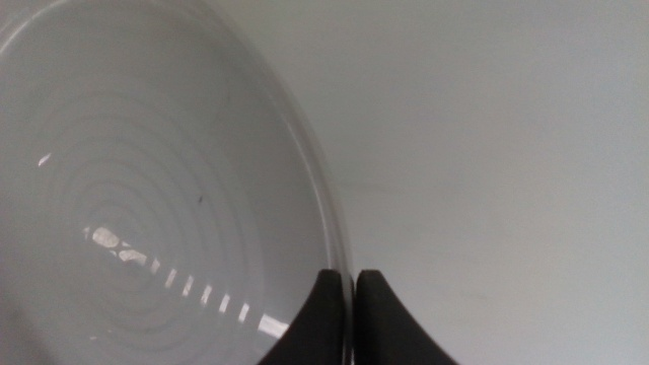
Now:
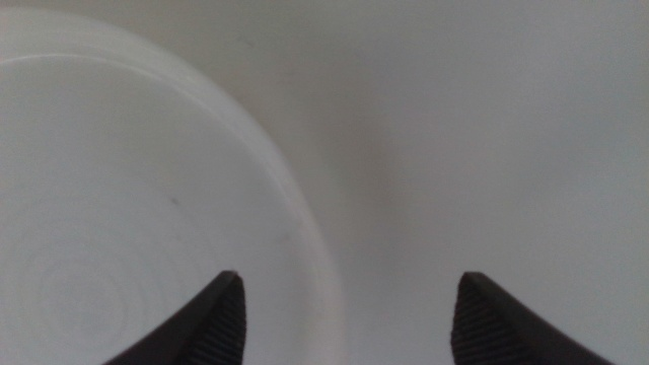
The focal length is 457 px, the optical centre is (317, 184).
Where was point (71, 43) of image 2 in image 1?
out of view
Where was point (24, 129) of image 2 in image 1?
out of view
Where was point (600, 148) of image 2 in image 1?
out of view
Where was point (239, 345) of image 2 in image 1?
on the gripper
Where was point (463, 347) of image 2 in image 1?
on the gripper
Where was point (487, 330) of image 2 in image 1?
on the gripper
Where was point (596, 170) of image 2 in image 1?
out of view
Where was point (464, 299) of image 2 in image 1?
on the gripper
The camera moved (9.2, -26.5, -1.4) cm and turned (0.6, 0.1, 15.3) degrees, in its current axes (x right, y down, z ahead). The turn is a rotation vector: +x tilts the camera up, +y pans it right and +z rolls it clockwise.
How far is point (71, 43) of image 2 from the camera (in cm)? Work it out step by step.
In image 1: out of view, so can't triangulate
Depth by eye ≈ 15.2 cm
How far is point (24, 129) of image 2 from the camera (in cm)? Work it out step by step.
In image 1: out of view, so can't triangulate
Depth by eye ≈ 16.0 cm
